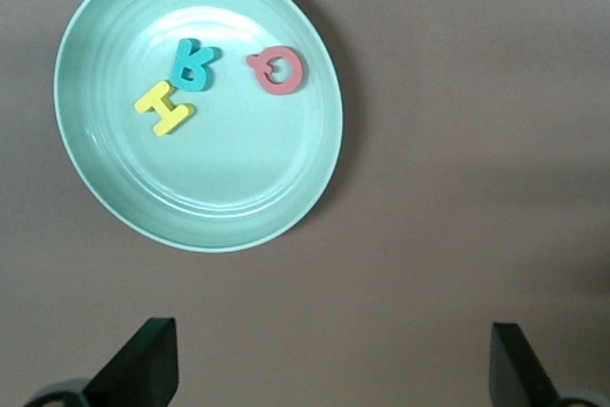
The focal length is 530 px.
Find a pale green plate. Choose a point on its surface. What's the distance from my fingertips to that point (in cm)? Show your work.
Where the fingertips would meet: pixel (334, 349), depth ≈ 16.4 cm
Pale green plate: pixel (224, 183), depth ≈ 38.3 cm
Forward = object depth - fingertip depth = 38.3 - 16.4 = 21.9 cm
Right of the fingertips ≈ -9.3 cm
Down from the fingertips ≈ -3.6 cm
Distance = sqrt(forward^2 + right^2 + down^2) = sqrt(21.9^2 + (-9.3)^2 + (-3.6)^2) = 24.1 cm
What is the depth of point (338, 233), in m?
0.39
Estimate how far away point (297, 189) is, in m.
0.37
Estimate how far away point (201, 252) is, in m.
0.38
